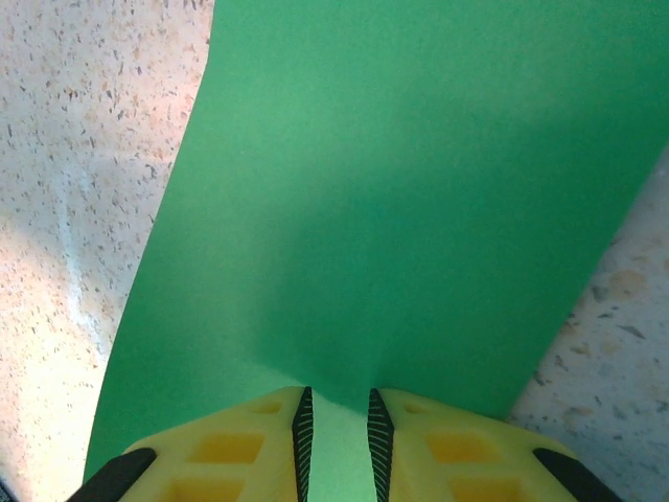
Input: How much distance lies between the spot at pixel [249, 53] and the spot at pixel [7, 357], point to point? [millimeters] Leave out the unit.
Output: 276
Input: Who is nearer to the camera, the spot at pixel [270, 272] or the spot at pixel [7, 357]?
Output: spot at pixel [270, 272]
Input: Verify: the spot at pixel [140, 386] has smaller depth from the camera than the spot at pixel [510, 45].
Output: No
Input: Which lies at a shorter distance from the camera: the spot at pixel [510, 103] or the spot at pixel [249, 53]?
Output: spot at pixel [510, 103]
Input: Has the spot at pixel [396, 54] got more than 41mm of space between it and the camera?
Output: Yes
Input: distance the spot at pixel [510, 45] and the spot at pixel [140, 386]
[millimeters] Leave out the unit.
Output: 149
